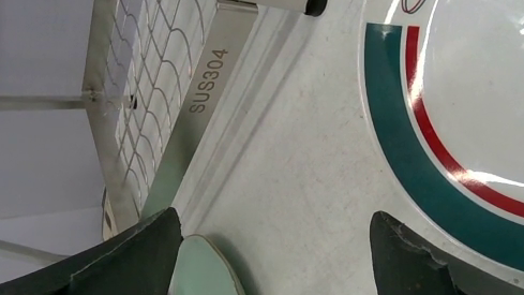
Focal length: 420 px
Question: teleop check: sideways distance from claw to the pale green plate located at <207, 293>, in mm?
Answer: Left: 94 mm.

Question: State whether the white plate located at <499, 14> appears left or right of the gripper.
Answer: Right.

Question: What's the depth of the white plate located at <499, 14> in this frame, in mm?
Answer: 190 mm.

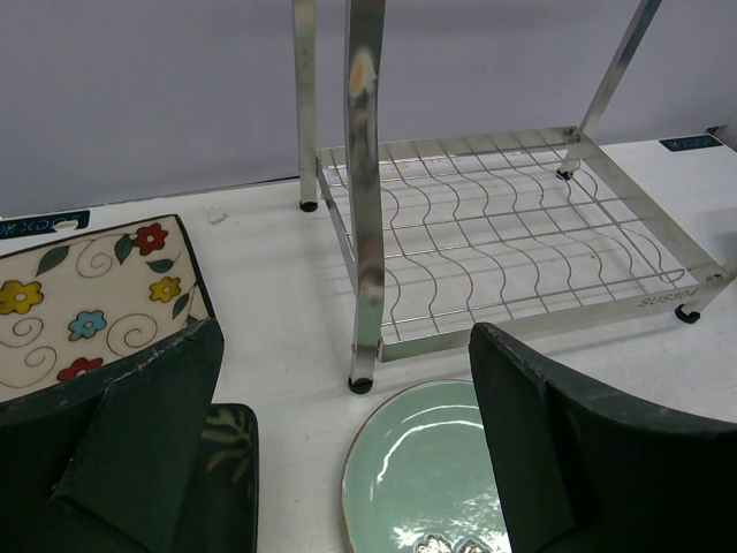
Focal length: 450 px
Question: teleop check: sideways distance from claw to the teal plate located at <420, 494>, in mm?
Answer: Right: 55 mm.

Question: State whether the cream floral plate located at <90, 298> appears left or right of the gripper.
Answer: Left.

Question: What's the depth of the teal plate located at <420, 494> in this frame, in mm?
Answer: 364 mm.

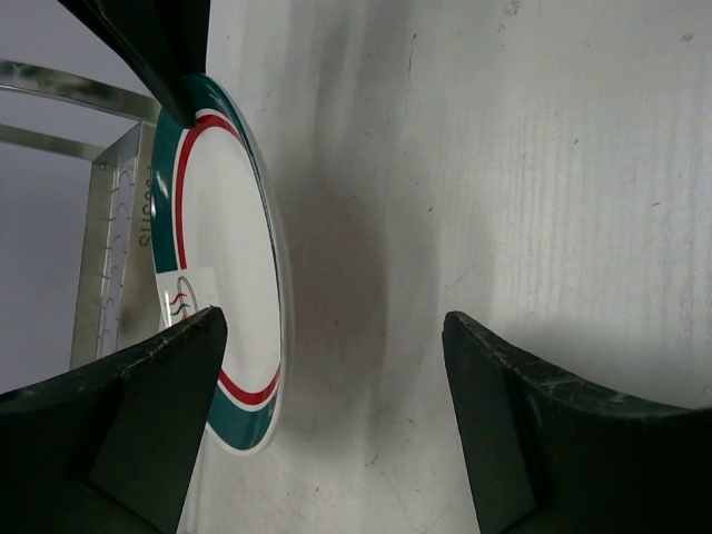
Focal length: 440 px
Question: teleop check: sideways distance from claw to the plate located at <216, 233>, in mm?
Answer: Left: 73 mm.

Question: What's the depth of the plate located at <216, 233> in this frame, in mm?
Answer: 258 mm.

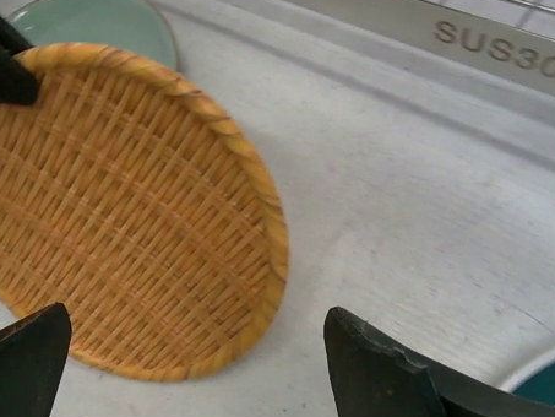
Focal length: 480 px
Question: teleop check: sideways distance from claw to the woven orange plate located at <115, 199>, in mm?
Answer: Left: 41 mm.

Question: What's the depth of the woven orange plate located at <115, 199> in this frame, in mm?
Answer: 225 mm.

